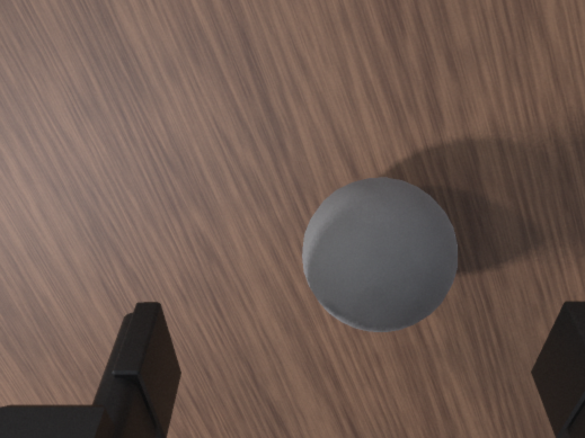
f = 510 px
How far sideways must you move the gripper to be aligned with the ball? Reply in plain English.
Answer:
0.6 cm right.
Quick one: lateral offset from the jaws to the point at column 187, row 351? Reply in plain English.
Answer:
Best guess: 6.0 cm left.
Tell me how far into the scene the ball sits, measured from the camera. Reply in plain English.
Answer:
I'd say 12.0 cm.
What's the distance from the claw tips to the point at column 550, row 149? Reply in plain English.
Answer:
Roughly 7.8 cm.
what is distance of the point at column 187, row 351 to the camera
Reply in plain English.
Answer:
The point at column 187, row 351 sits about 20.0 cm away.
